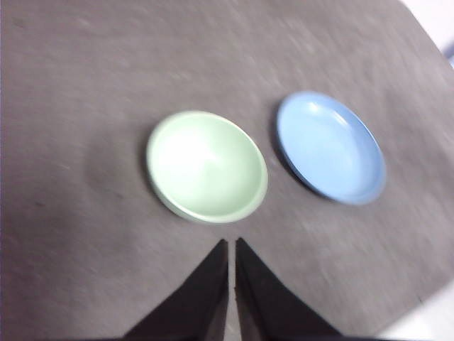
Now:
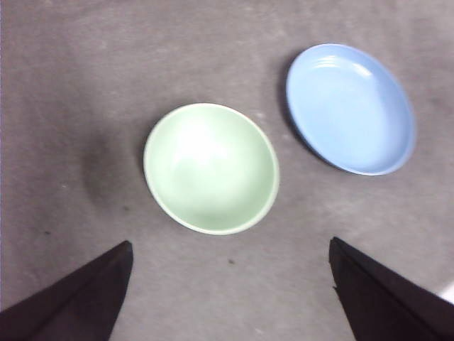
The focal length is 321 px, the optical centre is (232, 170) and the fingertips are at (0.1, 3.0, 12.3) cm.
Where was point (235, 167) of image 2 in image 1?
[227, 173]
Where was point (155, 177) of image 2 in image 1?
[155, 166]
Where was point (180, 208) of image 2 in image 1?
[175, 193]
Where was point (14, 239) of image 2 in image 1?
[7, 205]
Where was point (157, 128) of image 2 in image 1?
[164, 124]
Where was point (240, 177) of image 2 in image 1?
[231, 180]
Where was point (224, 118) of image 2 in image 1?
[223, 129]
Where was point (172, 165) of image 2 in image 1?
[174, 159]
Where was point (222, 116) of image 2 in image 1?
[222, 126]
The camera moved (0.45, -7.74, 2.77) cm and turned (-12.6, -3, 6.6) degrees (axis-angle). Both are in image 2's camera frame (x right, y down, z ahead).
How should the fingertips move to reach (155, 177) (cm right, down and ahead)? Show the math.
Same point in image 1: (155, 166)
Lens distortion: small
Corrected for the turn = (155, 166) rotated by (12.6, 3, -6.6) degrees = (167, 103)
Shift in y = 103 - 177 = -74 px
Pixels from centre = 103 - 170 = -67 px
Depth = (focal length · move down - pixels from centre · move ahead) / shift = (321 · (-7.74) - (-67) · 2.77) / (-74) = (-2484.54 - (-185.59)) / (-74) = -2298.95 / (-74) = 31.1 cm
Right of the camera = (x - centre x) · depth / focal length = (155 - 232) · 31.1 / 321 = -7.5 cm
Down from the camera = (y - centre y) · depth / focal length = (177 - 170) · 31.1 / 321 = 0.7 cm
From the fingertips = (right, down, depth) - fingertips = (-7.5, 0.7, 31.1) - (0.1, 3.0, 12.3) = (-7.6, -2.3, 18.8) cm
Between the fingers? no
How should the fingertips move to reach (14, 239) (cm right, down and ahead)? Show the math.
Same point in image 1: (7, 205)
Lens distortion: small
Corrected for the turn = (7, 205) rotated by (12.6, 3, -6.6) degrees = (34, 158)
Shift in y = 158 - 239 = -81 px
Pixels from centre = 158 - 170 = -12 px
Depth = (focal length · move down - pixels from centre · move ahead) / shift = (321 · (-7.74) - (-12) · 2.77) / (-81) = (-2484.54 - (-33.24)) / (-81) = -2451.3 / (-81) = 30.3 cm
Right of the camera ≈ -20.4 cm
Down from the camera ≈ 6.4 cm
From the fingertips = (right, down, depth) - fingertips = (-20.4, 6.4, 30.3) - (0.1, 3.0, 12.3) = (-20.5, 3.4, 18.0) cm
Between the fingers? no
